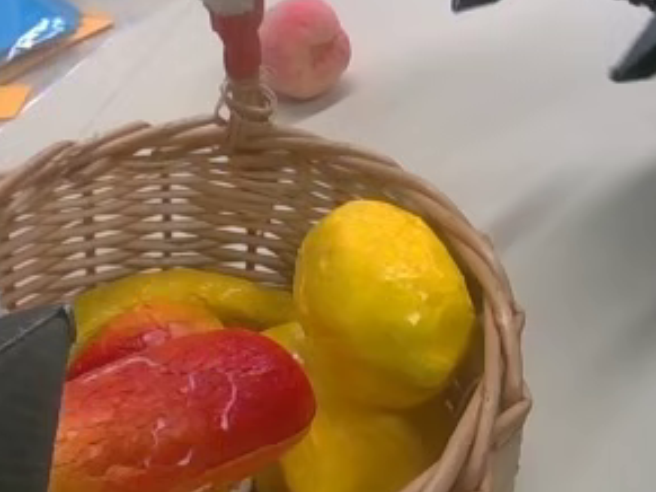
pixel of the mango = (179,409)
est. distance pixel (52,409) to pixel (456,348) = 187 mm
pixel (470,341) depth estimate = 272 mm
